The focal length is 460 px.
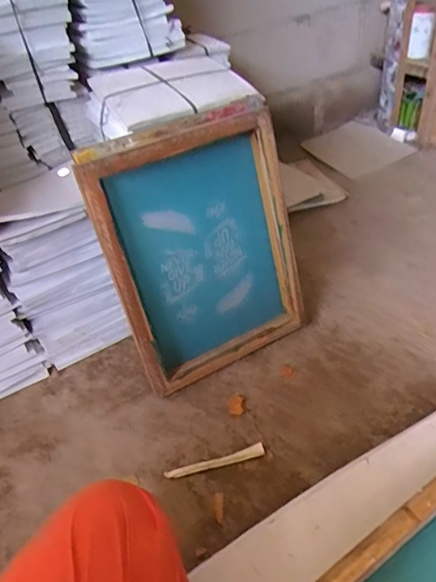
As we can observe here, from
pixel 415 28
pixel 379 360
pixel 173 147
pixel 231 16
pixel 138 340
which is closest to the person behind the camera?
pixel 173 147

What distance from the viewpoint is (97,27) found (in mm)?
804

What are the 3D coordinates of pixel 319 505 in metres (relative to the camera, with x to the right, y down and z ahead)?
(0.144, 0.303, 0.654)

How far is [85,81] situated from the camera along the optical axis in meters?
0.83

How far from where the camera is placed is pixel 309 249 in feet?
3.78

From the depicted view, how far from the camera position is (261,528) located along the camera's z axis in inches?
25.32

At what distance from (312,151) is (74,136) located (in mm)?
788

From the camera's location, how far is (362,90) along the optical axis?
1.48 m

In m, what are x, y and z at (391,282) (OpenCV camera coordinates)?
(0.394, -0.019, 1.047)

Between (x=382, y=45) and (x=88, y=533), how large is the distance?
1488 millimetres

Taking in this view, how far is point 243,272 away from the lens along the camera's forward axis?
90.7cm

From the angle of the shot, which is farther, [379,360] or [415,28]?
[415,28]

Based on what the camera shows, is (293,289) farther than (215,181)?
Yes

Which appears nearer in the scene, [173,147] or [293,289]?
[173,147]

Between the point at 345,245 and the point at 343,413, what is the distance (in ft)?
1.59

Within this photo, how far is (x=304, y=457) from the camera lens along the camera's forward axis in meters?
0.77

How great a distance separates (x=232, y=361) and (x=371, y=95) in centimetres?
106.6

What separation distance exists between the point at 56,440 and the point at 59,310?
24.7 centimetres

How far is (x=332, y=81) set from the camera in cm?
143.6

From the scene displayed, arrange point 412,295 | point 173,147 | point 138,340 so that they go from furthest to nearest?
point 412,295
point 138,340
point 173,147

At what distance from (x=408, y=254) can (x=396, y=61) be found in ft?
2.07

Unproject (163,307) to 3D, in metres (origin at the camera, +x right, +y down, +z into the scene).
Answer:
(-0.100, 0.031, 0.849)

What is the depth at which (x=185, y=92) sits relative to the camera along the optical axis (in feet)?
2.82
